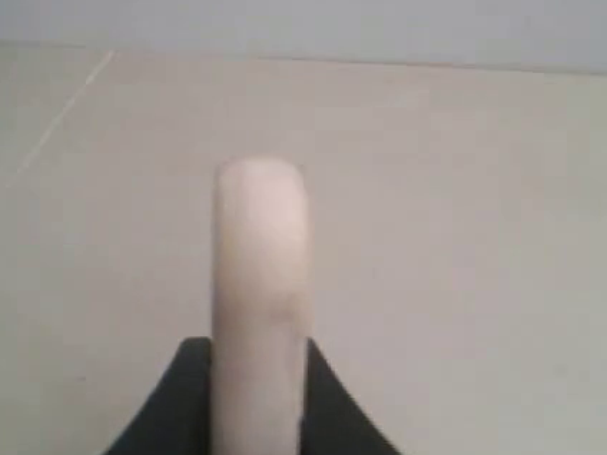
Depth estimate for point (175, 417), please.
3.5 inches.
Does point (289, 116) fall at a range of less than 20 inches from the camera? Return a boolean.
False
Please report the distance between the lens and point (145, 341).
22.3 inches.
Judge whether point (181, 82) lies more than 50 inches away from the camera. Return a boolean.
False
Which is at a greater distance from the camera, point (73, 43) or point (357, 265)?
Point (73, 43).
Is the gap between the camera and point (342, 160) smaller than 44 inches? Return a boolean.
True
